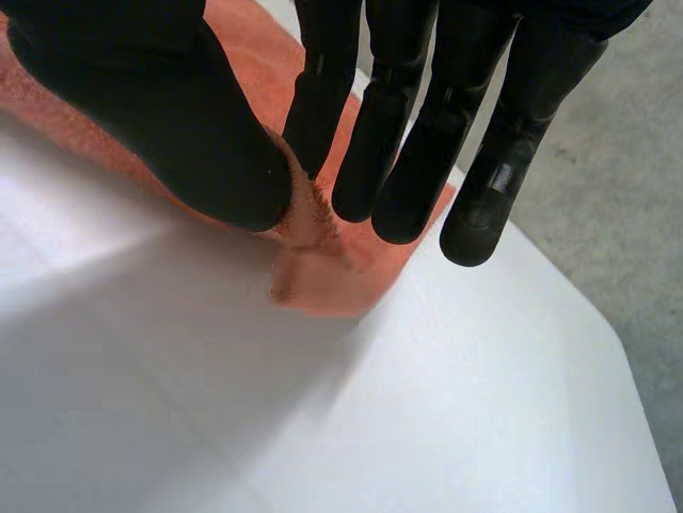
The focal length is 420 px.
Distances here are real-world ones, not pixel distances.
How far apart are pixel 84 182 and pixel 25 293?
0.190 ft

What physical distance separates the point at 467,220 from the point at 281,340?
0.319ft

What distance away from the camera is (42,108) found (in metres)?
0.17

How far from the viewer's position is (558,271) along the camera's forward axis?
1.890 ft

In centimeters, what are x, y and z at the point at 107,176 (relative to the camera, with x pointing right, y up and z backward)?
(-9.7, 3.2, -17.6)

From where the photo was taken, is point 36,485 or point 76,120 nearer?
point 36,485

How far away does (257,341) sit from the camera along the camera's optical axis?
17.0 centimetres

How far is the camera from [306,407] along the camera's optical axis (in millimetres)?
164

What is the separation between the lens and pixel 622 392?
16.66 inches

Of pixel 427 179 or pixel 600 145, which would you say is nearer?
pixel 427 179

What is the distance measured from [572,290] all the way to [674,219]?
14.3cm

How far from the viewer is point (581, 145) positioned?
526 millimetres

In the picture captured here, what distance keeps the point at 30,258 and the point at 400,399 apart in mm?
160

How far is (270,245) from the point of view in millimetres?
214

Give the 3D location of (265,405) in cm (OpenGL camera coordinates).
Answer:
(-2.6, -5.6, -15.3)

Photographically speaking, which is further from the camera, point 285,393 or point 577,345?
point 577,345

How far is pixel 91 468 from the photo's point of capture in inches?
4.29
